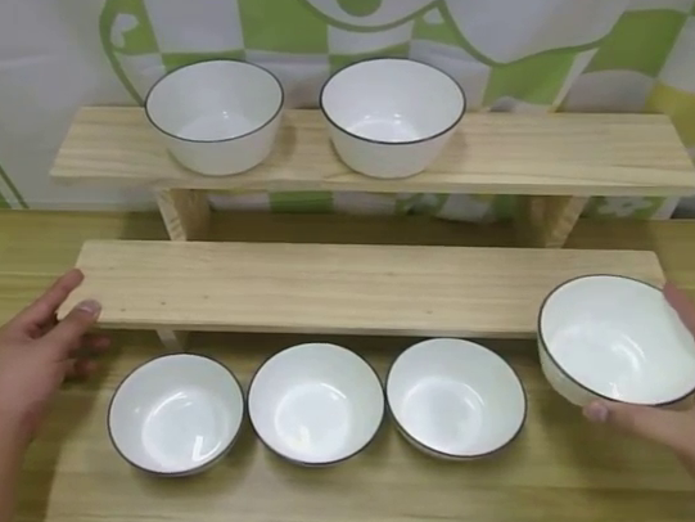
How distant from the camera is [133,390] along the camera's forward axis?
0.526 meters

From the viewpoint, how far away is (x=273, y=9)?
506 mm

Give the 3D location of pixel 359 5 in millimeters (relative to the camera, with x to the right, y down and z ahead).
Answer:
(9, -219, 474)

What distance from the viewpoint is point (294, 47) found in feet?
1.838

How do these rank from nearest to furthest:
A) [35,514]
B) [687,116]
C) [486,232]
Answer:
[35,514]
[687,116]
[486,232]

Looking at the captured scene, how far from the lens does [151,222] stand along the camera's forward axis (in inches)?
28.43

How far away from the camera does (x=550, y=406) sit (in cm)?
58.1

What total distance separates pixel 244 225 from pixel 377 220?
15.9 cm

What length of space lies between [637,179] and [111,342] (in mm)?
501

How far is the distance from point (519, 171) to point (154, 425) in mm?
390

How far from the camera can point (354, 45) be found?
508mm

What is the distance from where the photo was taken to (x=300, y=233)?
0.744 meters

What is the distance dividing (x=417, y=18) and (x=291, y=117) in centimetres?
14.3

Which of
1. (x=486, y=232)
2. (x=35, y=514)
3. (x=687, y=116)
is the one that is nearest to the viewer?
(x=35, y=514)

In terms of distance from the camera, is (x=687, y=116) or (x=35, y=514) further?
(x=687, y=116)

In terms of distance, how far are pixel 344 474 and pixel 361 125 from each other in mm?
333

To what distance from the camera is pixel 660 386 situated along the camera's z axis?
1.638 feet

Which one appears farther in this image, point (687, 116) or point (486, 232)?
point (486, 232)

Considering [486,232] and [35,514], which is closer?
[35,514]

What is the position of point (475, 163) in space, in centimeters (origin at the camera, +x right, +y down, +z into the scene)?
(10.8, -9.2, 53.1)

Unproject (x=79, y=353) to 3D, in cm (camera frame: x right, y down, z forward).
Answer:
(-25.2, 9.6, 57.5)

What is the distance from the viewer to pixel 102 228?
725mm

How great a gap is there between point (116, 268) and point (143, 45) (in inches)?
8.90
